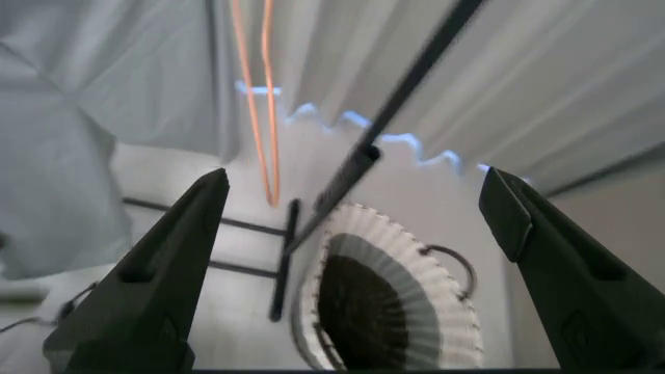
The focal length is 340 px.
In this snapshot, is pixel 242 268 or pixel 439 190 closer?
pixel 242 268

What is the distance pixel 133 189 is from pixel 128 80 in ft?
2.36

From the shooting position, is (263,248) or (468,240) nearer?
(263,248)

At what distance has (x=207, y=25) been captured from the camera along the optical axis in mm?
491

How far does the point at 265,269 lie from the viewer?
1103mm

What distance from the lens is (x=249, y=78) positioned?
128.8 centimetres

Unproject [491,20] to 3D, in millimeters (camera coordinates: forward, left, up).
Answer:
(900, -440, 447)

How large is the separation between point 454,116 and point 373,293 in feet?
2.30

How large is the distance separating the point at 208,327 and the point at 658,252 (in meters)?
1.31

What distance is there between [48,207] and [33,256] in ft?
0.52

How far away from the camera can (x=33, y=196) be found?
1.690ft

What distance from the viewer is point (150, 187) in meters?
1.10

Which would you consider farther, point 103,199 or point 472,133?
point 472,133

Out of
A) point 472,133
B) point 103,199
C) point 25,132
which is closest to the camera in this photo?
point 25,132

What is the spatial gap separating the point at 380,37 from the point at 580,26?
1.663ft

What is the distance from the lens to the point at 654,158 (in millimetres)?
1092

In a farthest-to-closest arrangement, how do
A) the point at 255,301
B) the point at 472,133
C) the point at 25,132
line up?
the point at 472,133
the point at 255,301
the point at 25,132

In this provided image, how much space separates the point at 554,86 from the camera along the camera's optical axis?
1008 millimetres

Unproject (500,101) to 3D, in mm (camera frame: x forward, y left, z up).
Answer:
(1090, -558, 275)

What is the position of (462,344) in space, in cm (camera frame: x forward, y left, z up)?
(75.8, -30.4, -36.4)

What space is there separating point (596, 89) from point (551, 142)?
29.9 centimetres

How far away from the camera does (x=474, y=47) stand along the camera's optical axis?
3.235 feet

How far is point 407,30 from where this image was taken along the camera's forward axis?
970 millimetres
